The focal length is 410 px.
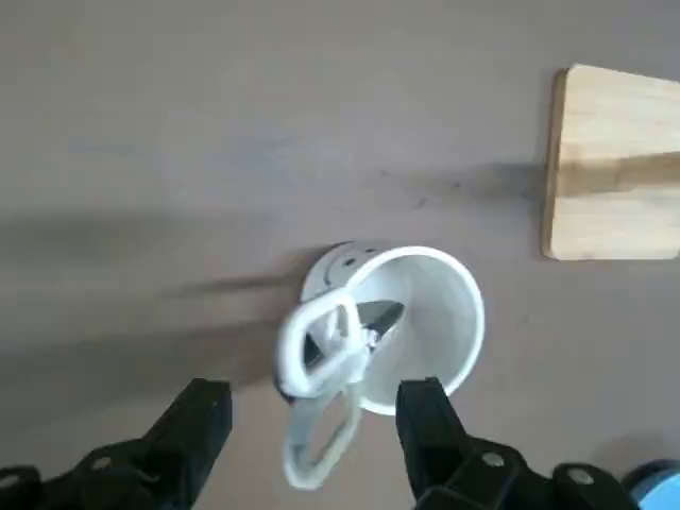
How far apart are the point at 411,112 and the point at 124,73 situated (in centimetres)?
18.8

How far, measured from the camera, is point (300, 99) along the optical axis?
0.898ft

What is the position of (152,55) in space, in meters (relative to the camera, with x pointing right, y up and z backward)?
(-0.114, 0.122, -0.244)

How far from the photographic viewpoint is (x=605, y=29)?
344 millimetres

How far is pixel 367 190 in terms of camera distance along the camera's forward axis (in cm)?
29.6

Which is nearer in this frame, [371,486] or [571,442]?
[371,486]

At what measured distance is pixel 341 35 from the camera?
0.909 feet

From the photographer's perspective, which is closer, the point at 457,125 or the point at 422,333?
the point at 422,333

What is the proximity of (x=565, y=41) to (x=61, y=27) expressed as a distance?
360 millimetres

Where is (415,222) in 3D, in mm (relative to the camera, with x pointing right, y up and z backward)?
(55, 28, -312)

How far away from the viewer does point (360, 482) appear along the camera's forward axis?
12.78 inches

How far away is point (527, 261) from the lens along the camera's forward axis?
34.9 cm

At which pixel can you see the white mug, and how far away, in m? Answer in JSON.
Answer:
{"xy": [426, 320], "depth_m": 0.270}

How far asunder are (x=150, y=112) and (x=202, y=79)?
0.124ft

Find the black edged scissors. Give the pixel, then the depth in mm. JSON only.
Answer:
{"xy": [322, 364], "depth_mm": 179}

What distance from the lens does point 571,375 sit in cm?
38.1

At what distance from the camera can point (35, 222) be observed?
23.5 centimetres

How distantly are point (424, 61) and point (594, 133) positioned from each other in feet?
0.537

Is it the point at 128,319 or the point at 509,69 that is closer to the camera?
the point at 128,319
